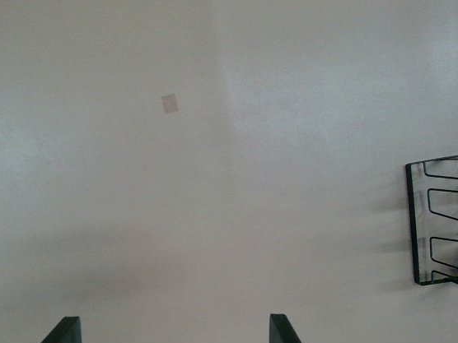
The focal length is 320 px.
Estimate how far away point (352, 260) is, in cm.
58.2
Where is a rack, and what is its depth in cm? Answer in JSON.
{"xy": [433, 177], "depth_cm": 56.6}
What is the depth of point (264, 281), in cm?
58.4
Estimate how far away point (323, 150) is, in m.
0.56
